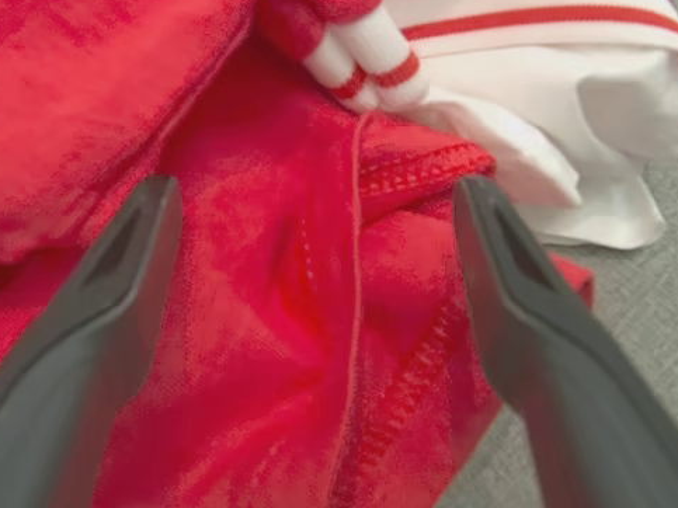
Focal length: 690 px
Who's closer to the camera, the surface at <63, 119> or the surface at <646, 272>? the surface at <63, 119>
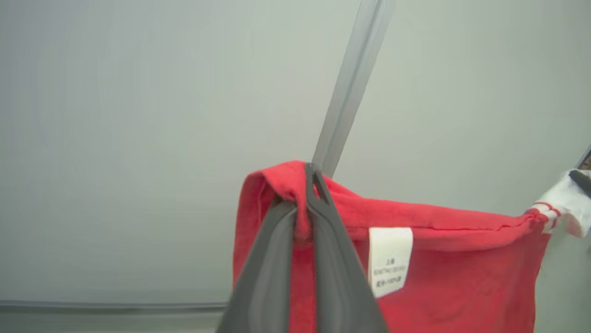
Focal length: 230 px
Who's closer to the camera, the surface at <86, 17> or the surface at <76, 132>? the surface at <86, 17>
